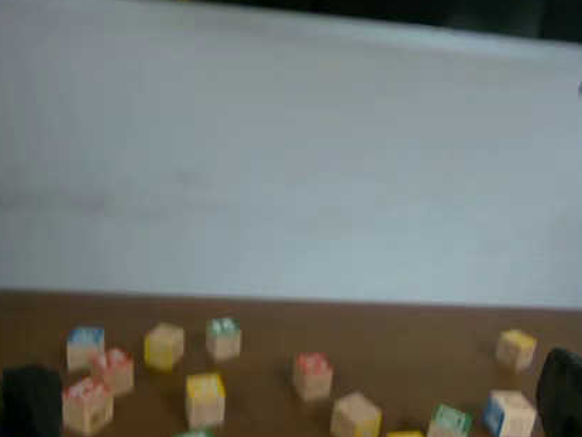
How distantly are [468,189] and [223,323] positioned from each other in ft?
1.312

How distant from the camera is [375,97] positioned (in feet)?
2.033

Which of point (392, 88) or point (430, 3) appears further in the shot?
point (430, 3)

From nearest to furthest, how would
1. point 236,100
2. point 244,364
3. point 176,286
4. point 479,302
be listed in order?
point 244,364, point 236,100, point 176,286, point 479,302

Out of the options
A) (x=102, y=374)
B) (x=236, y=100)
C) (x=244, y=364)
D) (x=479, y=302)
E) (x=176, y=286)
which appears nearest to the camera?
(x=102, y=374)

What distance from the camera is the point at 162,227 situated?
632mm

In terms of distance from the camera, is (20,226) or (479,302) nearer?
(20,226)

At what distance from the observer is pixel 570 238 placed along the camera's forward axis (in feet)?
2.340

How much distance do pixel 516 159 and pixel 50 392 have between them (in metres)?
0.699

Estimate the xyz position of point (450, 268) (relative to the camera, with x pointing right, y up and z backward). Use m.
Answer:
(0.244, -0.077, -0.702)

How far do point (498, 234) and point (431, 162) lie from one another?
0.160 metres

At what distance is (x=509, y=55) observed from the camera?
626mm

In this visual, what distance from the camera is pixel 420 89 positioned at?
0.624 m

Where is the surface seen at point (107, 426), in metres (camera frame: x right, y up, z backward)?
(-0.163, -0.184, -0.399)

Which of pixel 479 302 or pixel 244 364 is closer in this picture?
pixel 244 364

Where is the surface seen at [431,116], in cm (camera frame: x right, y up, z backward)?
(19.5, 14.1, -63.5)

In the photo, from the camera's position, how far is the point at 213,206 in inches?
24.88

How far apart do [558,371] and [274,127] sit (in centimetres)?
55.1

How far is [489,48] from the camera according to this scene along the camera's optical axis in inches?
24.38

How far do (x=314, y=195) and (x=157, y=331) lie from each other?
28.0 centimetres

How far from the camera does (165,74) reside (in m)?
0.580

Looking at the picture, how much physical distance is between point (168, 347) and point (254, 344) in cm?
11.0

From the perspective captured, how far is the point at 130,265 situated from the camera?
25.20 inches
